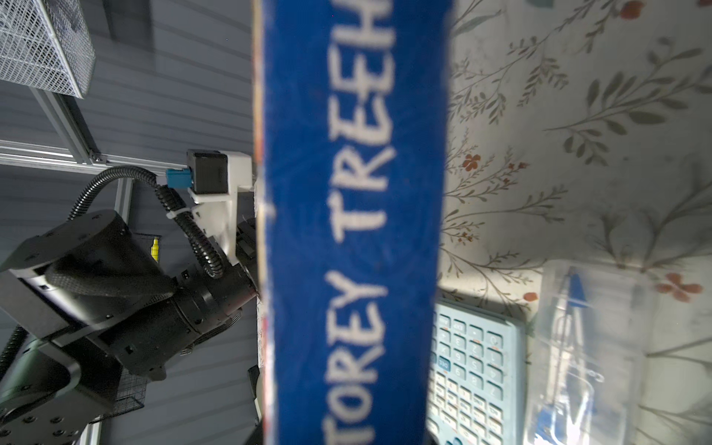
<question>Out of point (x=610, y=344) and point (x=87, y=305), which one is the farther away?</question>
<answer>point (x=87, y=305)</answer>
<question>hey which is further back, point (x=463, y=416) or point (x=221, y=55)</question>
<answer>point (x=221, y=55)</answer>
<question>What's the range from the camera to point (x=115, y=146)?</question>
<answer>roughly 696 mm</answer>
<question>Find the real distance, not the image one, between point (x=501, y=113) and point (x=610, y=344).</question>
<answer>roughly 149 mm</answer>
<question>So how far away from us is point (x=190, y=19) in this picture?</question>
<answer>roughly 429 mm</answer>
